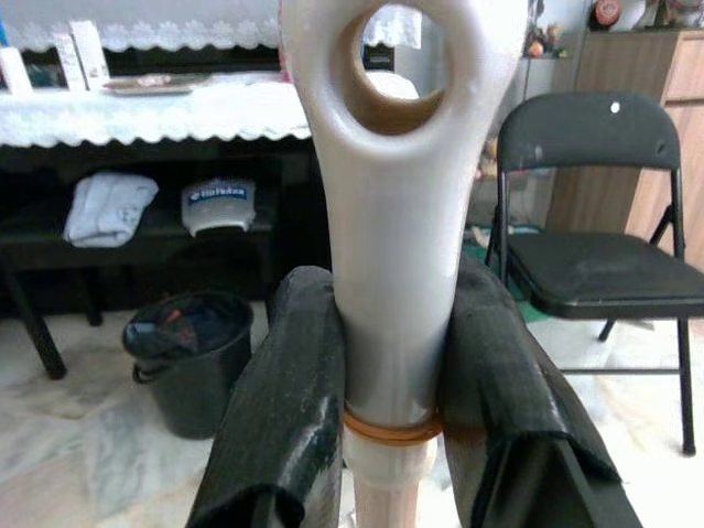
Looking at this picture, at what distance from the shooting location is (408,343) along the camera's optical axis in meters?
0.07

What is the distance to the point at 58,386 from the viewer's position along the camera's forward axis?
1.14 m

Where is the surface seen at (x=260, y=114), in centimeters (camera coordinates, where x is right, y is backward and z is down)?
(-20.1, -98.2, -32.8)

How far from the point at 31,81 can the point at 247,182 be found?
550mm

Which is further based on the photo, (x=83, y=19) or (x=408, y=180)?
(x=83, y=19)

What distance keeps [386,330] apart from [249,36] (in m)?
1.25

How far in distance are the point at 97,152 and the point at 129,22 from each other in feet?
1.21

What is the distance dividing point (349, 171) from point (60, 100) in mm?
1132

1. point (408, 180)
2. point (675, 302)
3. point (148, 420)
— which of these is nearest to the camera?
point (408, 180)

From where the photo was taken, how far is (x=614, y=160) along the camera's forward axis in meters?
0.99

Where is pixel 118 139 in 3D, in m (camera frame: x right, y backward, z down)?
(-0.511, -0.980, -0.272)

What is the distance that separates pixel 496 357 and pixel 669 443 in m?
1.20

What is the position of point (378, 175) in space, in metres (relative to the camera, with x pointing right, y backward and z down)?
(0.004, -0.061, -0.012)

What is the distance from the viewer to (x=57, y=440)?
100.2cm

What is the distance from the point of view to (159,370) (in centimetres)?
90.9

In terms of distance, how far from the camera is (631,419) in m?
1.03

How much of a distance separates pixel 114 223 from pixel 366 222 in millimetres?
1041

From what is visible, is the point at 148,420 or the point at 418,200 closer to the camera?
the point at 418,200

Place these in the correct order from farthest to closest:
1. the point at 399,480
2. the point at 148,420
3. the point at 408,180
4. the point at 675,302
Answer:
1. the point at 148,420
2. the point at 675,302
3. the point at 399,480
4. the point at 408,180

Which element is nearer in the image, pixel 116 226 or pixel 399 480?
pixel 399 480

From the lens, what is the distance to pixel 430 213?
0.06 metres

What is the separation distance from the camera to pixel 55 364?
3.765ft

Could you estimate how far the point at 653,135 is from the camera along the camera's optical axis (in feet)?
3.24
